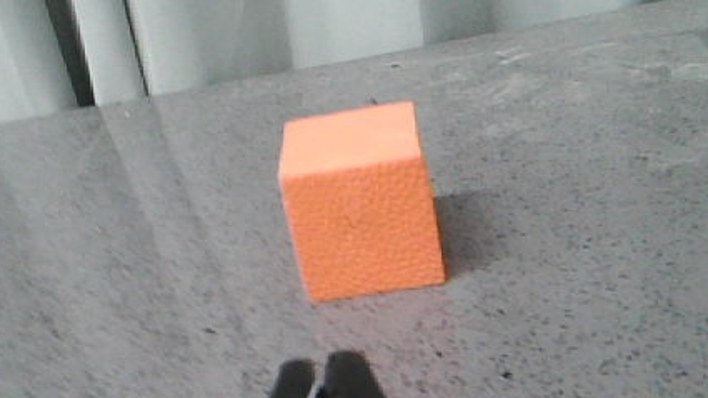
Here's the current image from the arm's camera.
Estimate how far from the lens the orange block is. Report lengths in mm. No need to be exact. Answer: about 327 mm
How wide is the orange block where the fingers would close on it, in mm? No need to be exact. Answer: about 58 mm
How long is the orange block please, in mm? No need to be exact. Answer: about 83 mm
